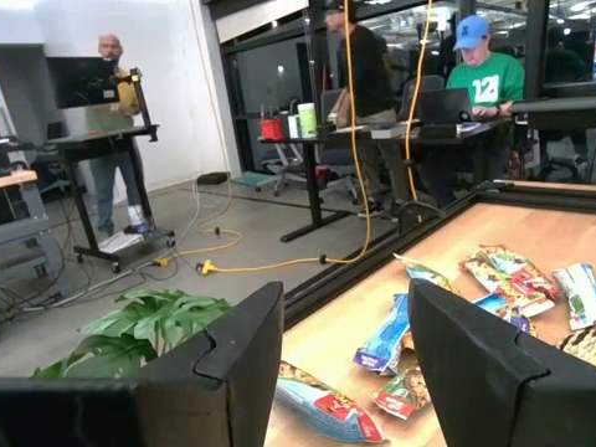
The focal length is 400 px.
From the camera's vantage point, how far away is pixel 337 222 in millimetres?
3499

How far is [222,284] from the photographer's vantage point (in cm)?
261.9

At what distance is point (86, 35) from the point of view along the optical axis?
4.328 meters

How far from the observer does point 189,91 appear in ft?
16.626

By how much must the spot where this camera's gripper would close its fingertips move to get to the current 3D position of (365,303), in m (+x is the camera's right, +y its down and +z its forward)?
(0.067, 0.075, 0.364)

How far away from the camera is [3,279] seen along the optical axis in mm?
2681

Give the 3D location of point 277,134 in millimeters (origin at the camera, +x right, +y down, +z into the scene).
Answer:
(-150, -655, 2982)

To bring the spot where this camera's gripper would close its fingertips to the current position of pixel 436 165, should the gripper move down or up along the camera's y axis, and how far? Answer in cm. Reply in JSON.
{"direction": "up", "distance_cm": 31.9}

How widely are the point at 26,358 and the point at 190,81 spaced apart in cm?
387.7

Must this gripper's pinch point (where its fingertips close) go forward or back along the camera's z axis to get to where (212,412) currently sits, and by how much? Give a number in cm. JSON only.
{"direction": "back", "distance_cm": 5.5}

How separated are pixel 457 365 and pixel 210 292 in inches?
101.02

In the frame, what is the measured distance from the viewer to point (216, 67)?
16.994 feet

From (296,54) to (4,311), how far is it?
3657 millimetres

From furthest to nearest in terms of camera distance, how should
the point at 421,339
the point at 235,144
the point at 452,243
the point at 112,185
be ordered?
the point at 235,144, the point at 112,185, the point at 452,243, the point at 421,339

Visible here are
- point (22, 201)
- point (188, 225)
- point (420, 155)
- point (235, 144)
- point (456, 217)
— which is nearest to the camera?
point (456, 217)

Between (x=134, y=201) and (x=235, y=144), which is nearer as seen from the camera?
(x=134, y=201)

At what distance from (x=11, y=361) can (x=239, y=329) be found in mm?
2536

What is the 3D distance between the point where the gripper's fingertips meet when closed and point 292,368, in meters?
0.259

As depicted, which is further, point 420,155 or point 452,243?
point 420,155

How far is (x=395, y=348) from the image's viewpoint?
1.156 ft

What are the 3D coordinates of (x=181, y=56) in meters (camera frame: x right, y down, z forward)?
(-1.426, -2.054, 4.984)

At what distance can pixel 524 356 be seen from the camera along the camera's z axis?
0.204 feet

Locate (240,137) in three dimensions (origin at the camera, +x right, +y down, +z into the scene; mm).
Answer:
(-781, -1170, 5494)

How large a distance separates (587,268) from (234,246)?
2.966 meters

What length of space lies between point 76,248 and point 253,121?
2.752 m

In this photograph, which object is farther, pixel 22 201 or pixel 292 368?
pixel 22 201

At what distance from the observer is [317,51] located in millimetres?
3988
